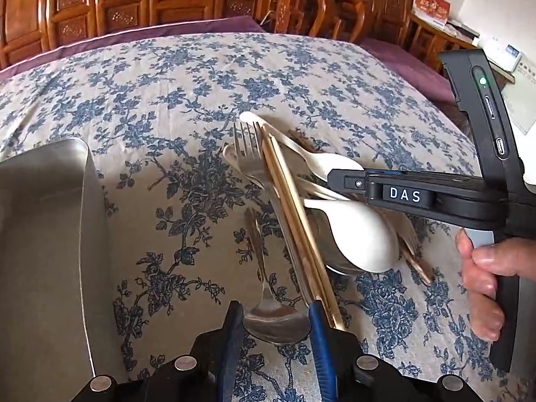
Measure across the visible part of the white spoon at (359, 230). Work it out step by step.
True size ≈ 6.4 cm
Opposite edges: (335, 200), (390, 268)
Size in the image = √((390 - 335)² + (268 - 200)²) = 87 px
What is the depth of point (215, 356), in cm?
8.2
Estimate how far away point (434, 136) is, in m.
0.374
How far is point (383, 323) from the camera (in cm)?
19.0
